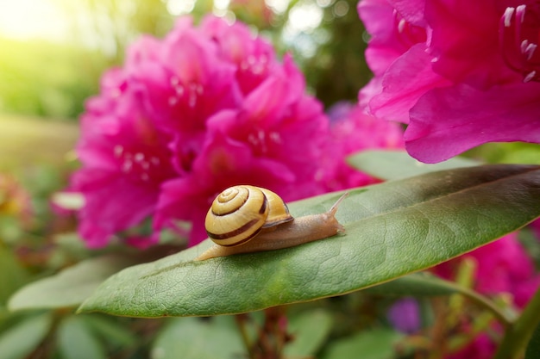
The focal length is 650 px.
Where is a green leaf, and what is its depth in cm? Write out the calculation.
Location: (400, 164)
Edge pixels: (347, 161), (476, 164)
Span in pixels = √((476 − 347)² + (164 − 161)²) = 129 px
True span ≈ 4.5 cm
Depth = focal length × true span / span in pixels = 650 × 4.5 / 129 = 22.7 cm
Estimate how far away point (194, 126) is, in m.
0.24
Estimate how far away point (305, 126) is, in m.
0.26
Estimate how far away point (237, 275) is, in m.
0.16
